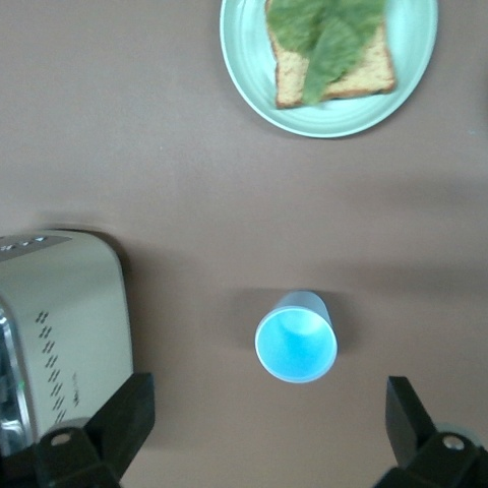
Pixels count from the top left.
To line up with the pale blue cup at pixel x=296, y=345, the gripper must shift right.
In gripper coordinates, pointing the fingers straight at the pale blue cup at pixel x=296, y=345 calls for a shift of 0.4 in right and 2.8 in down.
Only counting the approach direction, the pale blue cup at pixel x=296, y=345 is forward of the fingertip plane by 10.7 in.
